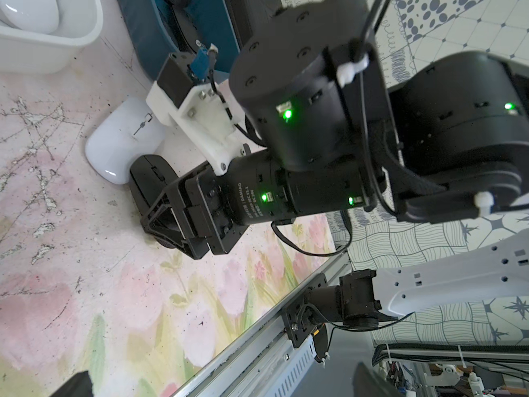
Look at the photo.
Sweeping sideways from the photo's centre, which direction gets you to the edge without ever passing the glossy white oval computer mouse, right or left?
right

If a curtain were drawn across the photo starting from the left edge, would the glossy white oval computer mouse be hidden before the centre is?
yes

